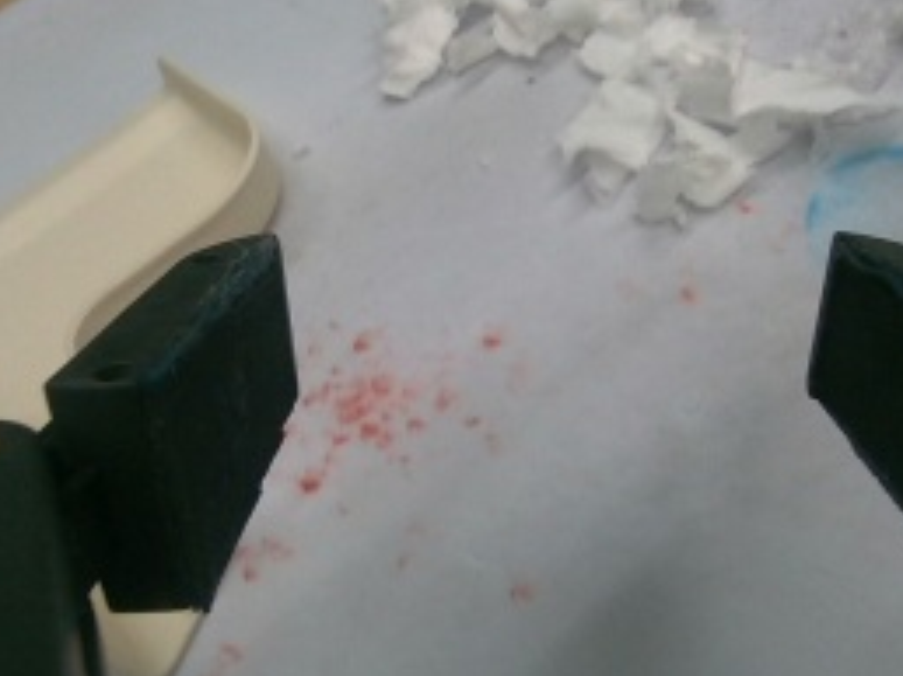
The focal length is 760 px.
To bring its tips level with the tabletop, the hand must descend 0.055m.
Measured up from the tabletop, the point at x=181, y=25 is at 0.000m.
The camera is 0.138m above the tabletop.
